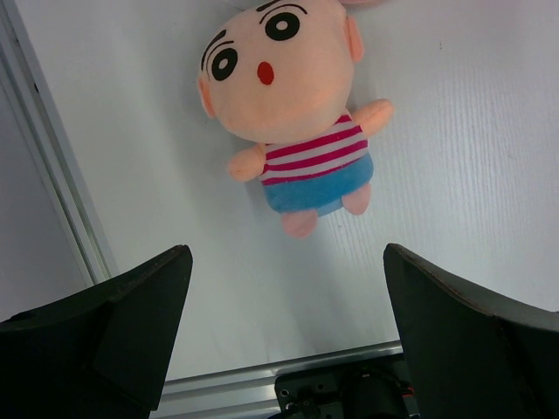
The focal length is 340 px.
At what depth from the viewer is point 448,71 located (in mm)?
291

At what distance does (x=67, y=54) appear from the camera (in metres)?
0.31

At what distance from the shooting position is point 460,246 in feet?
1.07

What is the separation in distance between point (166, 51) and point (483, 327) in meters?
0.32

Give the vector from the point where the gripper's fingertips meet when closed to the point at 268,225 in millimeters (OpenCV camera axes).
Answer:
(-16, -4, 185)

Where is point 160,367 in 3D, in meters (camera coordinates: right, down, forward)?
(-0.042, 0.054, 0.115)

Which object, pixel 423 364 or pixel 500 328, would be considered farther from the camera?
pixel 423 364

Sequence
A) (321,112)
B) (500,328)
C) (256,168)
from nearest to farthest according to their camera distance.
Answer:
1. (500,328)
2. (321,112)
3. (256,168)

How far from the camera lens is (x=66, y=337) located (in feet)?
0.22

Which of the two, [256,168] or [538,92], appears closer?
[256,168]

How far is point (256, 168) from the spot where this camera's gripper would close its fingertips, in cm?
12.3

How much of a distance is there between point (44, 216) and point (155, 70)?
7.88 inches

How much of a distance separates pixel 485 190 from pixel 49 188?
0.44 m

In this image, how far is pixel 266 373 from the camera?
373 millimetres

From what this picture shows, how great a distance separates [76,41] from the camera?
30.4 cm

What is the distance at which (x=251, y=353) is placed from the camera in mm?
370

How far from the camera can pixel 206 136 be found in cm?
31.7

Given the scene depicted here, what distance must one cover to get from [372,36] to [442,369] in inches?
10.86

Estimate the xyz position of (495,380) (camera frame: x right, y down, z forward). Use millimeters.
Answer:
(42, 34, 68)

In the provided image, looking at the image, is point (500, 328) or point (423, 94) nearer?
point (500, 328)

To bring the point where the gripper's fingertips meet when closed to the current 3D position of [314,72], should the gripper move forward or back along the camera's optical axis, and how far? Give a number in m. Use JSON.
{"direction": "forward", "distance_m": 0.066}

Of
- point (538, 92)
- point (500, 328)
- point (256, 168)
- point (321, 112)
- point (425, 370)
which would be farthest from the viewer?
point (538, 92)

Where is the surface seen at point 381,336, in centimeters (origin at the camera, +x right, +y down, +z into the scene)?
(10.2, 13.3, 35.6)

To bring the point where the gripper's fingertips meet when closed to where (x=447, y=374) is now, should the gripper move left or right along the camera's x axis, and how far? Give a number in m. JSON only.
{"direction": "right", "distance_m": 0.042}

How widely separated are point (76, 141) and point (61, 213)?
0.09m

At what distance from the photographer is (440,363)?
0.09 meters

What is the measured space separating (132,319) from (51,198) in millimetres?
337
